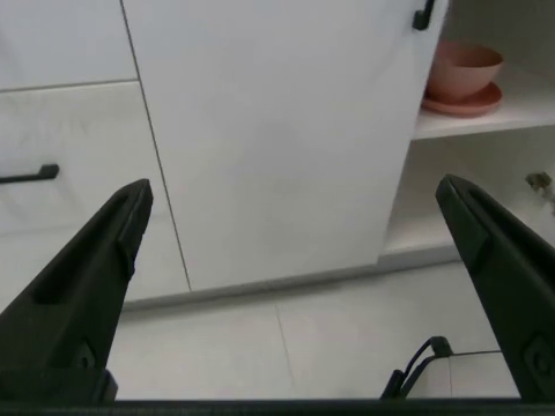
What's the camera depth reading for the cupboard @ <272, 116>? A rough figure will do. 21 inches
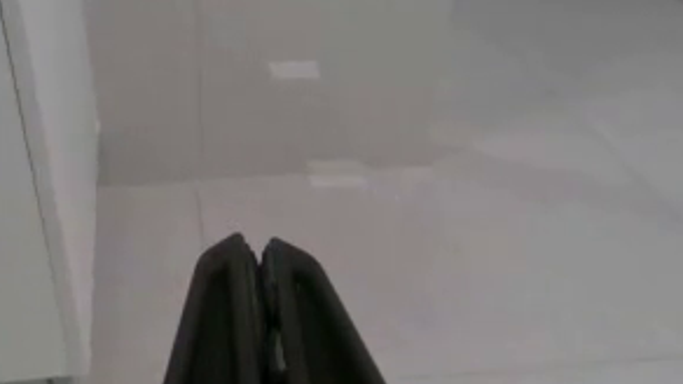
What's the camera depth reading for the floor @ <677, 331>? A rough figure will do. 43 inches
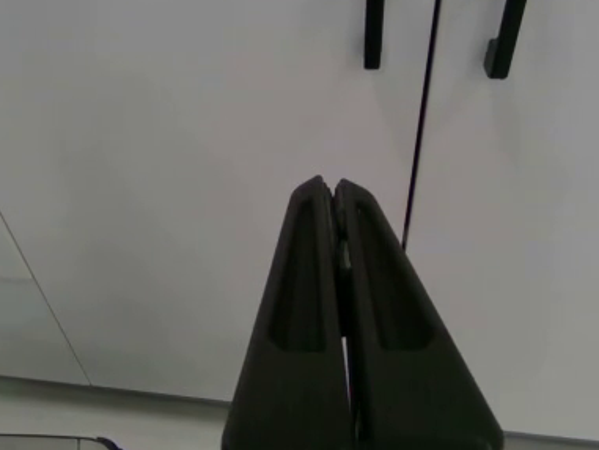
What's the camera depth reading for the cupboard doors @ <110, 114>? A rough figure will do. 16 inches
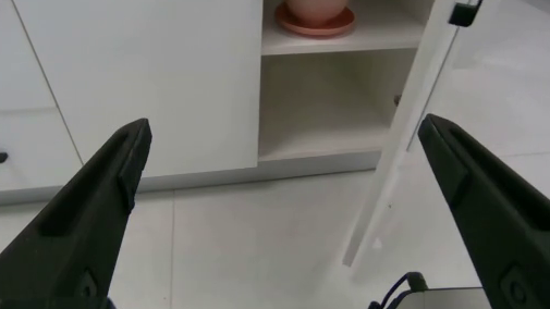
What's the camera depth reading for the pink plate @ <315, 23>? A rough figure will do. 29 inches
